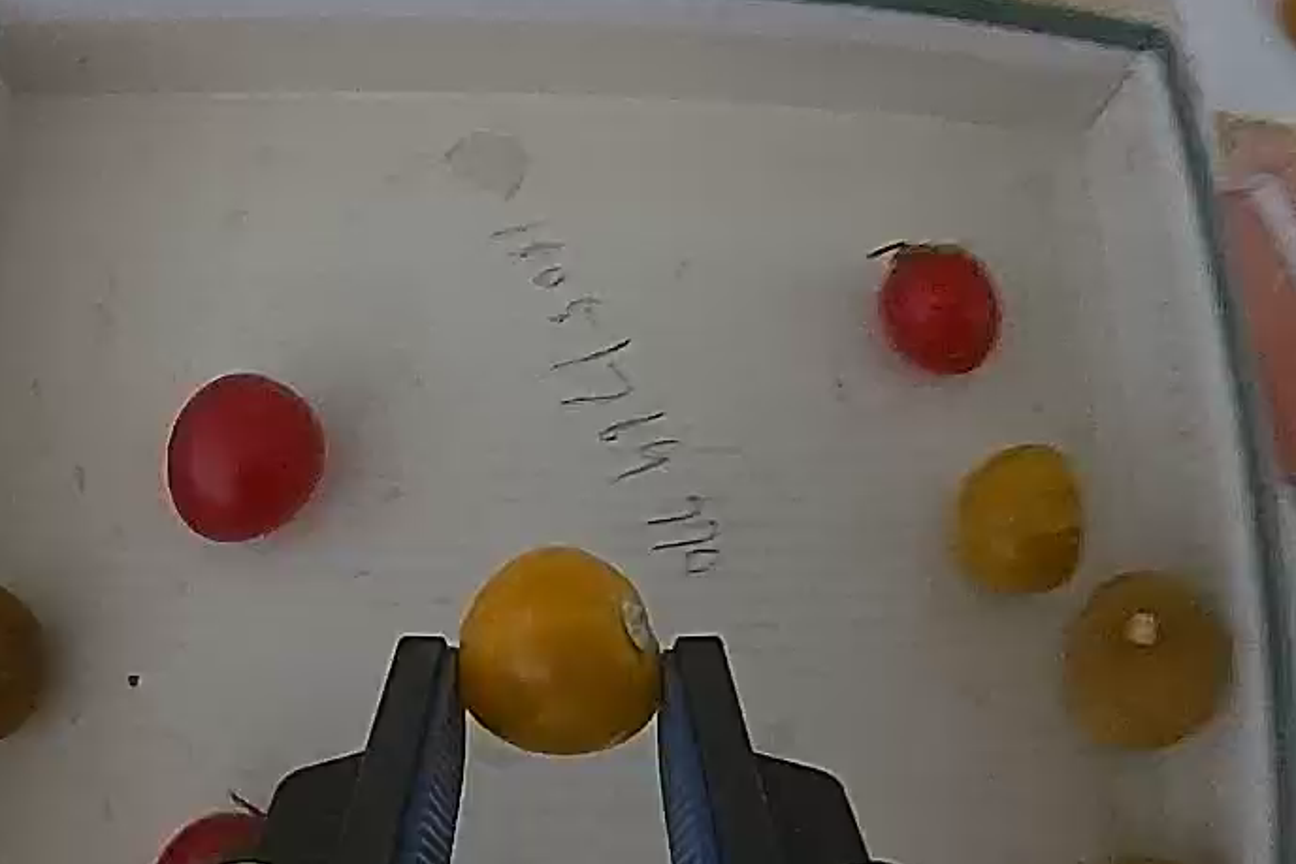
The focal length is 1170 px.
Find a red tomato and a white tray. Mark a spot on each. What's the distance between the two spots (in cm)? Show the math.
Red tomato: at (242, 458), depth ≈ 15.7 cm
White tray: at (157, 179), depth ≈ 18.9 cm
Gap in the image plane ≈ 5.1 cm
Depth gap = 18.9 − 15.7 = 3.2 cm
Straight-line distance = √(gap in the image plane² + depth gap²) = √(5.1² + 3.2²) = 6.0 cm
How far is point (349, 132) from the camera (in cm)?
19.4
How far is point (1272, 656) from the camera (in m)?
0.150
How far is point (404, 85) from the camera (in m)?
0.196
